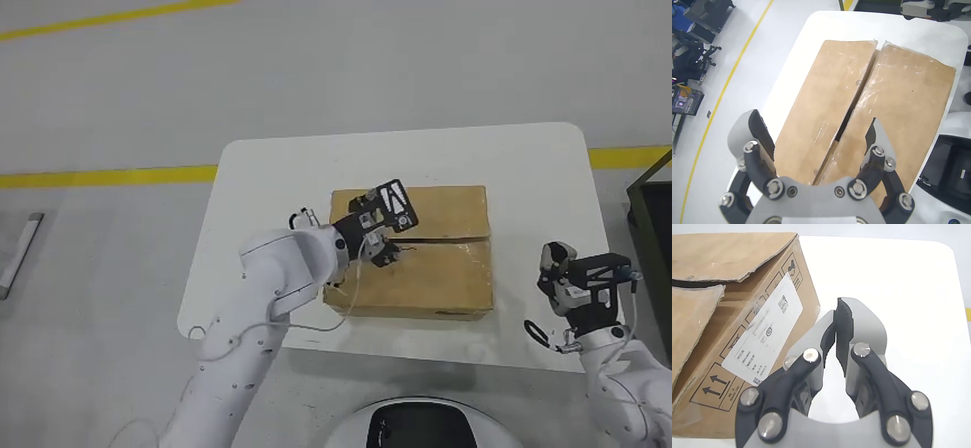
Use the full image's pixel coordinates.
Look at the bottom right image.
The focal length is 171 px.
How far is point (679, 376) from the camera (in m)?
0.124
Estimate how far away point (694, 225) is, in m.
2.340
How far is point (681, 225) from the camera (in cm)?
241.8
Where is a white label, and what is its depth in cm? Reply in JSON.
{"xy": [763, 336], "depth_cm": 19.3}
